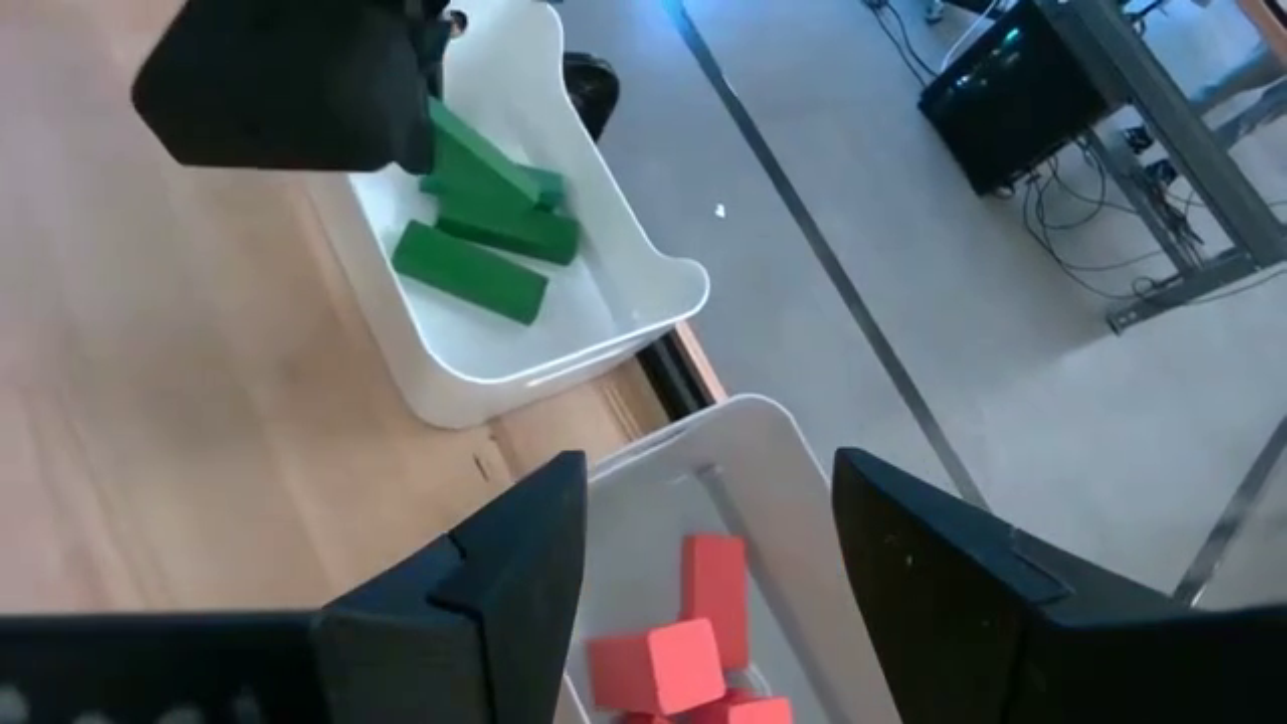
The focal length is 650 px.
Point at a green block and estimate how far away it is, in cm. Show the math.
Position in the image: (439, 260)
Opposite edges: (398, 242), (542, 303)
Size in pixels = sqrt((542 - 398)^2 + (303 - 242)^2) = 156 px
Physical size: about 7.6 cm
Distance from the camera = focal length * physical size / size in pixels = 650 * 7.6 / 156 = 31.7 cm
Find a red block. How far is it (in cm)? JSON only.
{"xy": [654, 666], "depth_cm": 24.2}
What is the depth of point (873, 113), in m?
2.299
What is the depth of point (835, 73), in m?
2.289
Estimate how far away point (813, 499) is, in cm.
29.9
